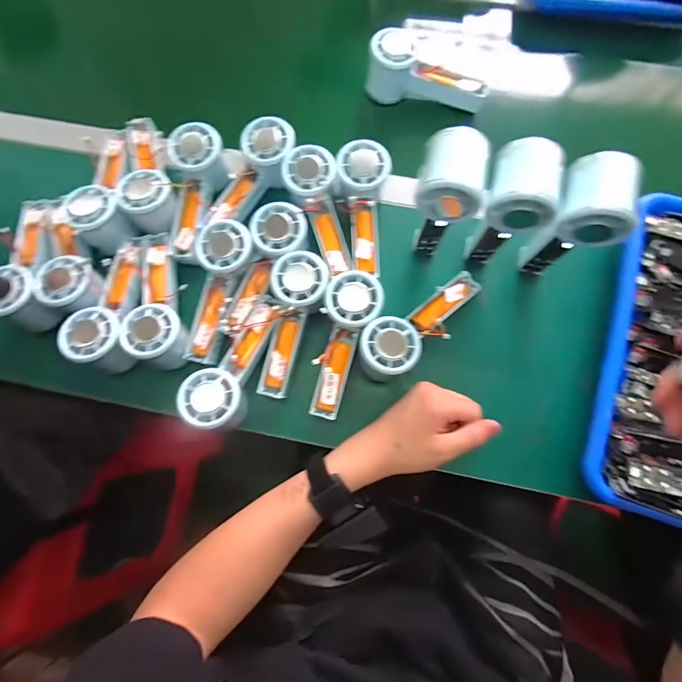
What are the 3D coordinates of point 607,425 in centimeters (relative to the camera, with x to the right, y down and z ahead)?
(25.8, 8.2, 36.8)

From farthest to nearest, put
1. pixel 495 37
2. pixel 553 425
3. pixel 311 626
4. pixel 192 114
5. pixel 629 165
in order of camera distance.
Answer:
pixel 192 114 → pixel 495 37 → pixel 553 425 → pixel 311 626 → pixel 629 165

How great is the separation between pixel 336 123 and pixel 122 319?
68.1 centimetres

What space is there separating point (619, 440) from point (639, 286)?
16.3 centimetres

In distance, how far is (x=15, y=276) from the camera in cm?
39.6

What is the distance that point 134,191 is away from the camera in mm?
419

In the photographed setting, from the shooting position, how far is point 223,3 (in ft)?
2.263

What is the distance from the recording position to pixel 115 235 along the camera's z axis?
17.09 inches

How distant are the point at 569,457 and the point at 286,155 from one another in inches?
17.45

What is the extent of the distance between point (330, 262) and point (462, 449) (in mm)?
235

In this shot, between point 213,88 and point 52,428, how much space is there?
0.663 meters

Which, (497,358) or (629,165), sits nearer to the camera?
(629,165)

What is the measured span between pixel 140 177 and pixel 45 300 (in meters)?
0.164

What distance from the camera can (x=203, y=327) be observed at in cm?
40.3

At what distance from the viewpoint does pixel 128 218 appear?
42.8 centimetres

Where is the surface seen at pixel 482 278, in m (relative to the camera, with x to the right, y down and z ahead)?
(0.165, -0.072, 0.443)

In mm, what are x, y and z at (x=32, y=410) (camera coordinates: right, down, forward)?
(-376, 85, 462)

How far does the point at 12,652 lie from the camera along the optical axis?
0.865 m

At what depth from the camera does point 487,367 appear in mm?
445

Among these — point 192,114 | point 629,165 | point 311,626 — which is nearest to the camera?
point 629,165

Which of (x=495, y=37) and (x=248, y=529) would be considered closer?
(x=248, y=529)

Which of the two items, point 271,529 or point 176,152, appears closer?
point 271,529

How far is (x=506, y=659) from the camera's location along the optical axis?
388 millimetres
